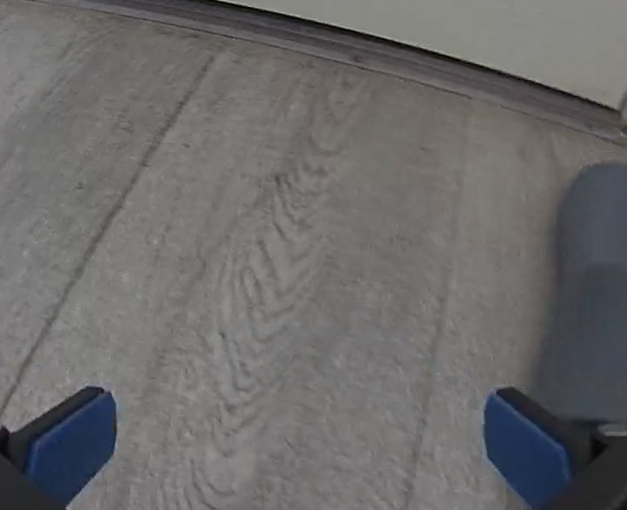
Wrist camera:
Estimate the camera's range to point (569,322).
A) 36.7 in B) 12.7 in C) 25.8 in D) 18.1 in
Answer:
B)
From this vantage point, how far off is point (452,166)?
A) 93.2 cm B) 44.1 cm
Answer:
B)
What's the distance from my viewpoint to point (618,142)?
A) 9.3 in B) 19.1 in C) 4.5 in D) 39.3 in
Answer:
B)
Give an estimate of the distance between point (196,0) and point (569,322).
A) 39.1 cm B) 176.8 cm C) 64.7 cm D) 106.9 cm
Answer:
A)
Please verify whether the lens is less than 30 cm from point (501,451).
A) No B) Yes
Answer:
B)
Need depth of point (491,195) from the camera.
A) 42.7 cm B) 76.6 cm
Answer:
A)
